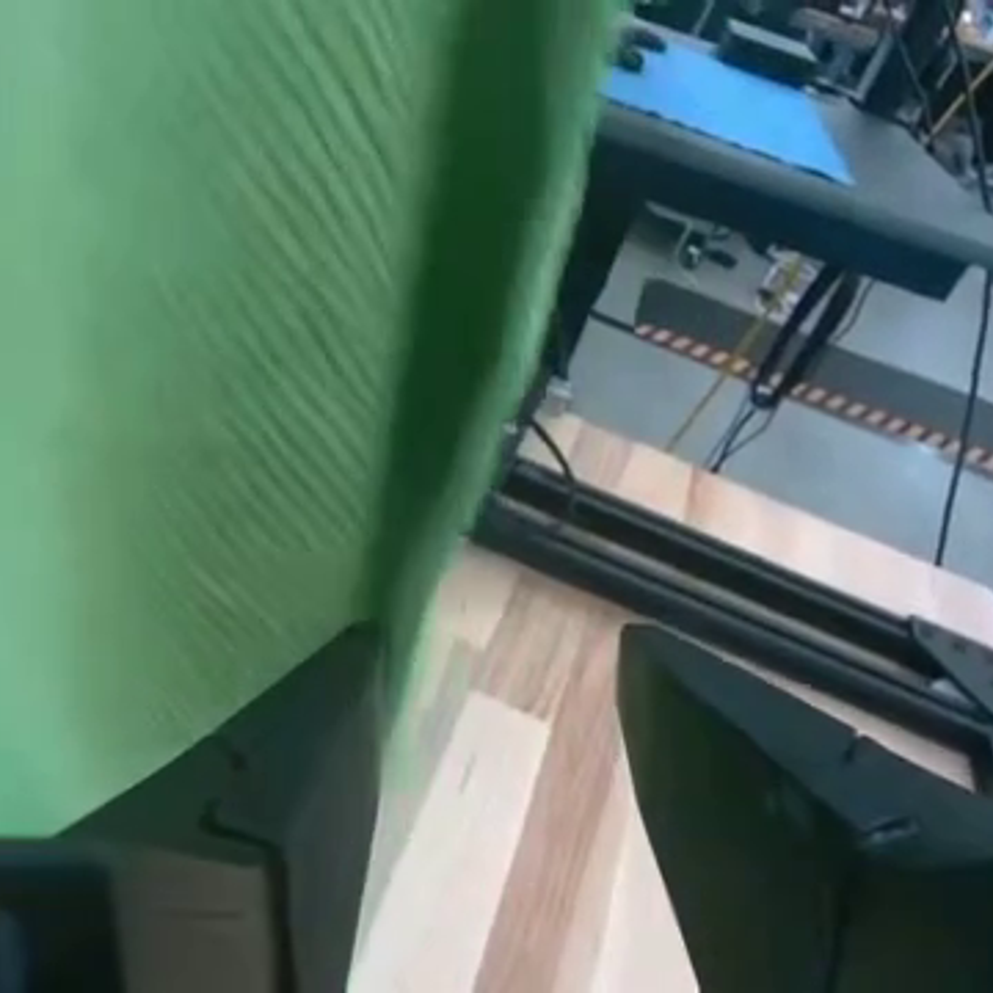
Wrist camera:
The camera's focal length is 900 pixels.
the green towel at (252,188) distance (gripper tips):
0.062 metres
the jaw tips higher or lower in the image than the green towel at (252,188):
lower
